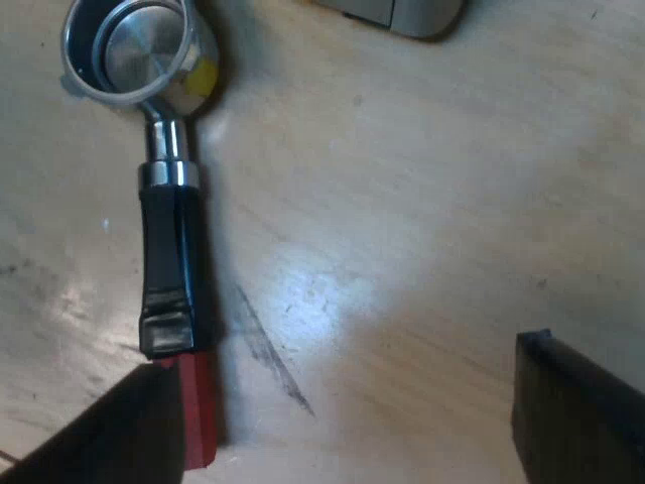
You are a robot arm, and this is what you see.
Query: How far off is the spot at [242, 39] from the spot at [318, 296] in centimetres?
Result: 12.6 cm
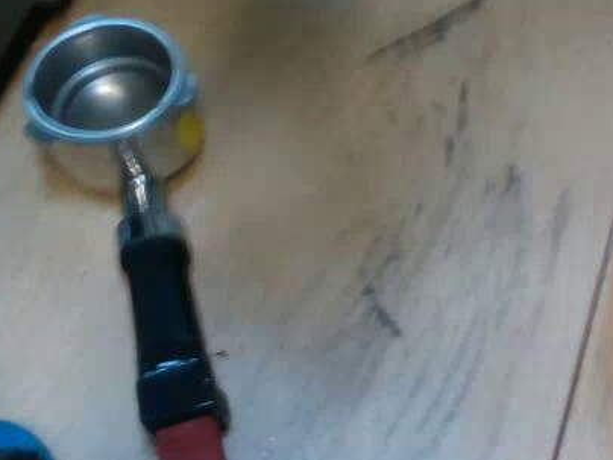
Query: How far off is the spot at [474, 298] from the spot at [506, 354] in centimetres?
Result: 2.5 cm
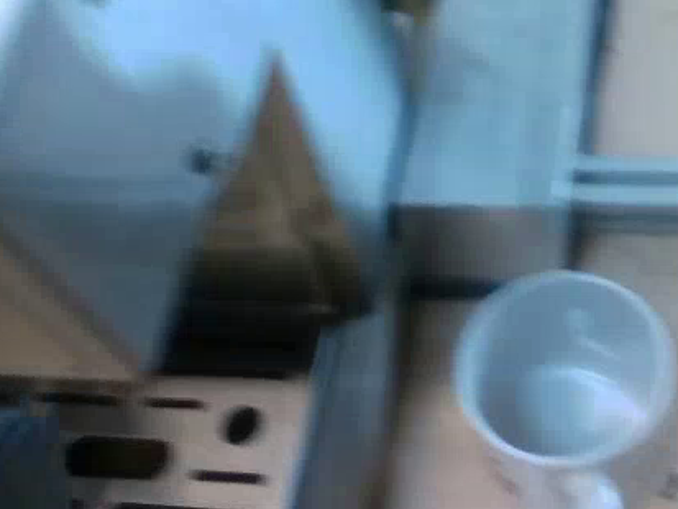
Query: How far off is the spot at [142, 2] from the spot at [600, 389] in centimetres?
Result: 28.4 cm
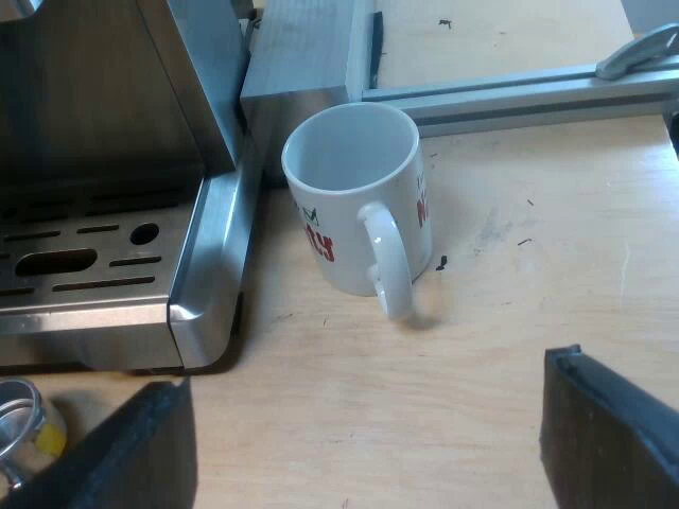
Query: How far off is the spot at [425, 478] from the spot at [65, 51] in centimetres?
Result: 31.9 cm
